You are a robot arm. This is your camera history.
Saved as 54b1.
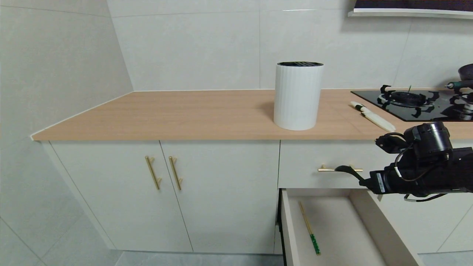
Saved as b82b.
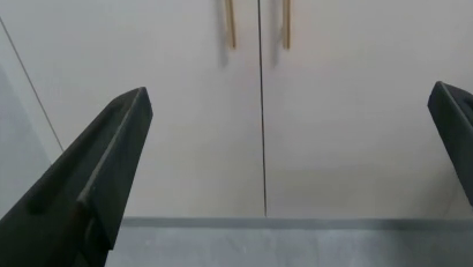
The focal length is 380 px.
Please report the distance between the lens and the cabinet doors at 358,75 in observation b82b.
63.2 centimeters
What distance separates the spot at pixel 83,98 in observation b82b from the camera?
70.2 centimeters
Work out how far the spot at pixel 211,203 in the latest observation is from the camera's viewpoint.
89.3 centimeters
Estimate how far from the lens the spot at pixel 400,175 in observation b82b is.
79.2 centimeters
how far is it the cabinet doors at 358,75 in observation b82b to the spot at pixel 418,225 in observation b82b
55.9 centimeters
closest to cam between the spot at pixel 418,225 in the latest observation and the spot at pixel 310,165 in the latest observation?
the spot at pixel 310,165 in the latest observation
